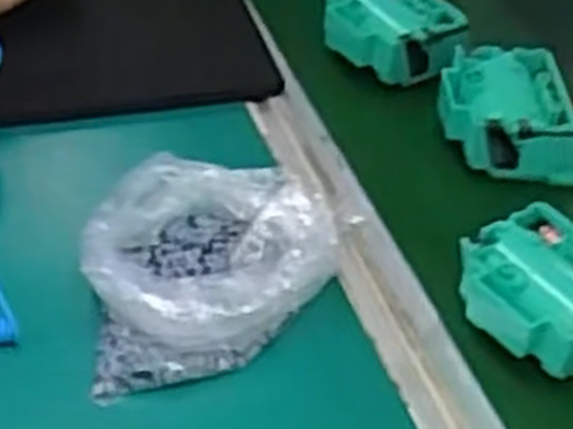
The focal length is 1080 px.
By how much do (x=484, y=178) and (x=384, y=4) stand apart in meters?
0.14

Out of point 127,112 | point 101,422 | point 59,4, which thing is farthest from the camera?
point 59,4

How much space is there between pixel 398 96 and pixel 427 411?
9.90 inches

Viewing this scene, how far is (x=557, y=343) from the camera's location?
1.561 ft

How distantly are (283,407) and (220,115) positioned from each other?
22.0 cm

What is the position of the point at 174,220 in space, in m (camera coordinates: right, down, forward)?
(-0.056, 0.003, 0.534)

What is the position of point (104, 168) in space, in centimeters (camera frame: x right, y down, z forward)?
(-9.9, -2.5, 58.2)

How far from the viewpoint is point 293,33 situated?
747 mm

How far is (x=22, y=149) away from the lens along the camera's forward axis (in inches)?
22.98

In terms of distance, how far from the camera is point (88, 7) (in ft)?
2.31

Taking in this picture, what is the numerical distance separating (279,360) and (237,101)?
0.658 feet

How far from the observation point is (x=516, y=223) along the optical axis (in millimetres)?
523

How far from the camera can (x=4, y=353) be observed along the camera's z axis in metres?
0.47

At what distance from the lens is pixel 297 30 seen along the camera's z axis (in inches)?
29.34

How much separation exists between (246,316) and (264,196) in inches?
3.25

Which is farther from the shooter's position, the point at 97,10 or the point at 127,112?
the point at 97,10

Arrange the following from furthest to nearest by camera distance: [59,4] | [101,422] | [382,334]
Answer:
[59,4]
[382,334]
[101,422]

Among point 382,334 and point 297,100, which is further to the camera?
point 297,100

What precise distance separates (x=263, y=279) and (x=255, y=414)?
0.198ft

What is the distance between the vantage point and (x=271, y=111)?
2.072 feet

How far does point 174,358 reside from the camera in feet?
1.51

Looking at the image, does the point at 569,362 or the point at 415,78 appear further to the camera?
the point at 415,78

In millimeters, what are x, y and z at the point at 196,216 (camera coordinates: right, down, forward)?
(-45, 1, 539)
